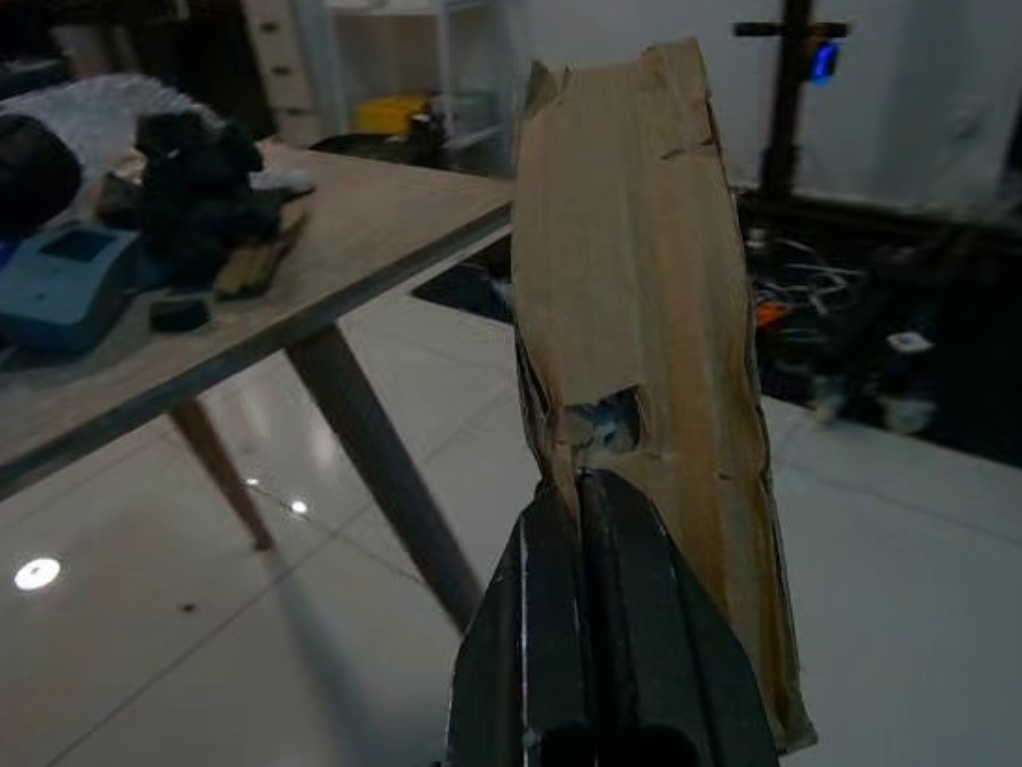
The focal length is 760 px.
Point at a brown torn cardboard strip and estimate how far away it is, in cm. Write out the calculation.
Position in the image: (633, 295)
Endpoints: (526, 425), (758, 392)
Span in pixels = √((758 - 526)² + (425 - 392)²) = 234 px
Physical span ≈ 4.0 cm
Distance = focal length × physical span / span in pixels = 760 × 4.0 / 234 = 13.0 cm
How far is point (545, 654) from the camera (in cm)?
7.3
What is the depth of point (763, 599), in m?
0.12
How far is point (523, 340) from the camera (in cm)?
13.6
